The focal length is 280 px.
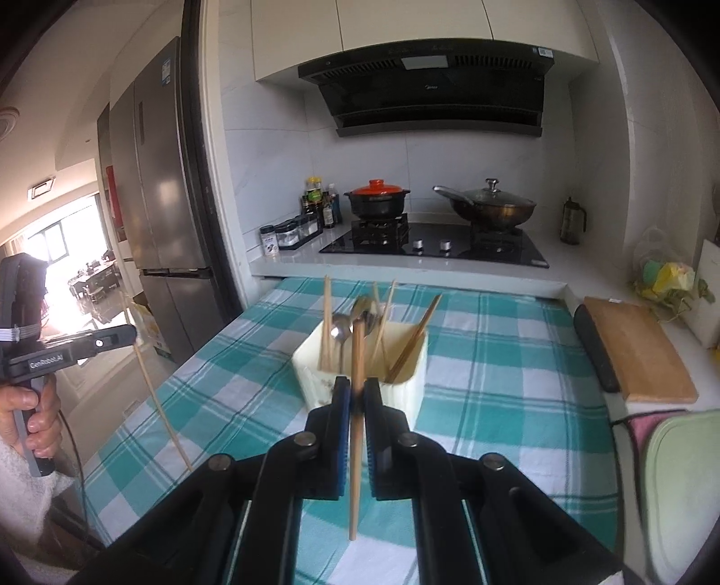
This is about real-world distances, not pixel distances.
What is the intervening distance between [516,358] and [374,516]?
0.380 meters

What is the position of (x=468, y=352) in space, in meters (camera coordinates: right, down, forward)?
(0.218, 0.079, 0.498)

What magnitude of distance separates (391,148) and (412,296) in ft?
2.598

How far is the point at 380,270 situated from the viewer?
770 mm

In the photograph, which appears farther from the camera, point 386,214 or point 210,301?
point 210,301

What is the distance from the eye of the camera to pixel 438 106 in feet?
2.647

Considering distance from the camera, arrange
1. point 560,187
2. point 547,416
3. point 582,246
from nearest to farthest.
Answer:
point 547,416 < point 582,246 < point 560,187

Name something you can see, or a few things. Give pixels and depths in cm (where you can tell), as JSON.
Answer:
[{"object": "lidded wok", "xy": [488, 205], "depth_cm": 71.8}, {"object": "green board", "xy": [684, 486]}, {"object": "gas hob", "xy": [432, 243], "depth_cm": 89.0}, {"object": "fridge", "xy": [162, 203], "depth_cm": 90.0}, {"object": "cream utensil holder", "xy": [405, 360], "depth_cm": 36.6}, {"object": "red-lidded pot", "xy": [377, 200], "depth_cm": 90.9}]

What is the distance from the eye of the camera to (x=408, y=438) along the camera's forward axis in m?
0.079

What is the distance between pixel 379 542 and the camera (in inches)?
9.01

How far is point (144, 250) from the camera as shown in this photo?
1135mm

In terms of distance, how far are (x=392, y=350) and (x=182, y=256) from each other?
1043 mm

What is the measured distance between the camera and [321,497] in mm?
69

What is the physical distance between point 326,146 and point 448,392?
4.045ft

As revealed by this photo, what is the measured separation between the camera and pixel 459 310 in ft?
2.057

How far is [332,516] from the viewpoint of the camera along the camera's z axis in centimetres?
26.5

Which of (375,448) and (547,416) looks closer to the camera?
(375,448)

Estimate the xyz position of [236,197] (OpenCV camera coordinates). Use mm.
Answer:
(-407, -389, 834)
